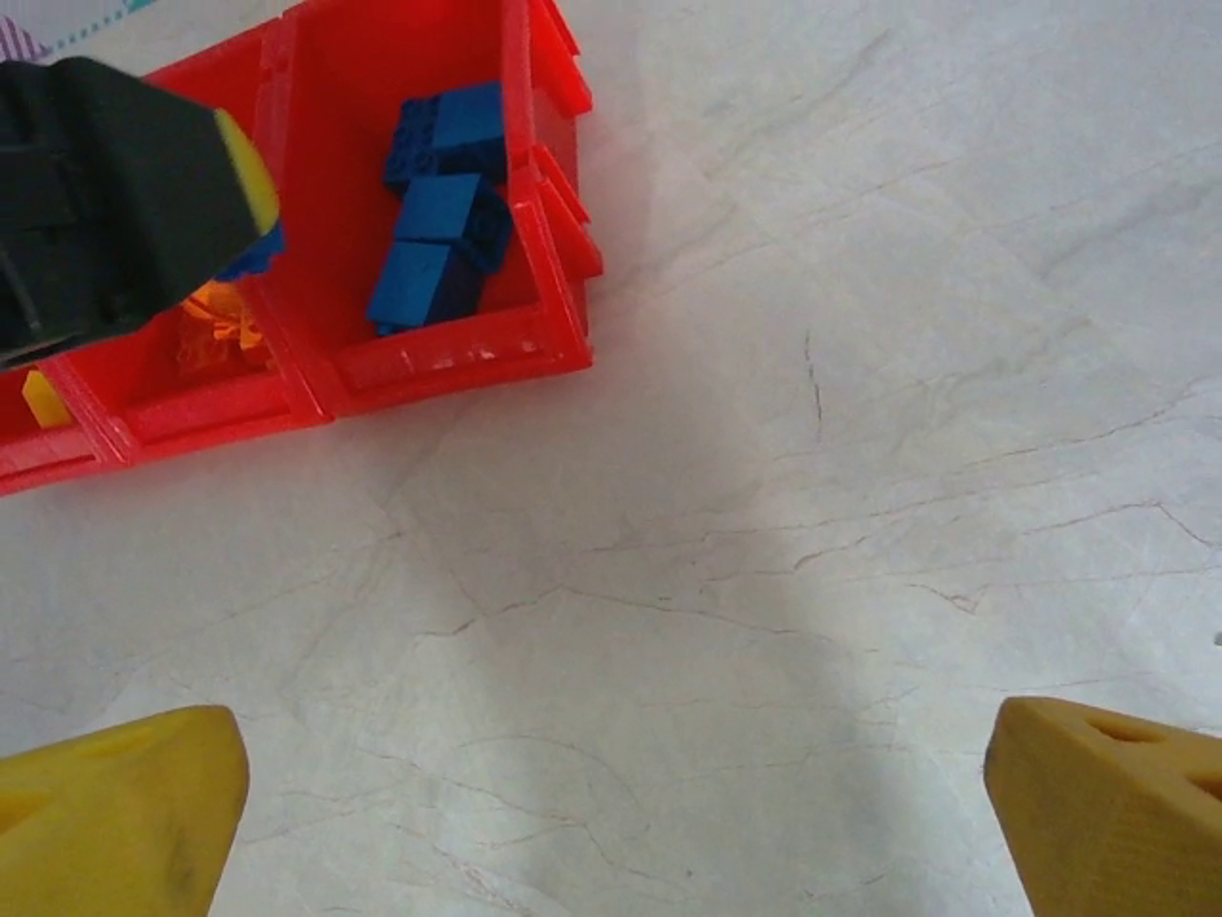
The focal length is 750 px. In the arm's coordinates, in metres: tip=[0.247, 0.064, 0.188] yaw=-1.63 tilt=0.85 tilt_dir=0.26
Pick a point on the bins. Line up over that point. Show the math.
Bins: pixel (459, 354)
Spot straight below the gripper: (791, 727)
Gap right in the image ≈ -0.111 m
Gap up in the image ≈ 0.140 m
Image right, in the arm's axes = (cos(yaw), sin(yaw)) = (cos(-1.63), sin(-1.63)) = (-0.059, -0.998)
Image up, in the arm's axes = (-sin(yaw), cos(yaw)) = (0.998, -0.059)
Move = gap right × image right + gap up × image up = -0.111 × (-0.059, -0.998) + 0.140 × (0.998, -0.059) = (0.146, 0.103) m
Goal = tip + move = (0.247, 0.064) + (0.146, 0.103) = (0.393, 0.167) m
Length of the move = √(0.146² + 0.103²) = 0.179 m
Lined up to begin with (within 0.02 m)? 0.179 ≥ 0.02, so no
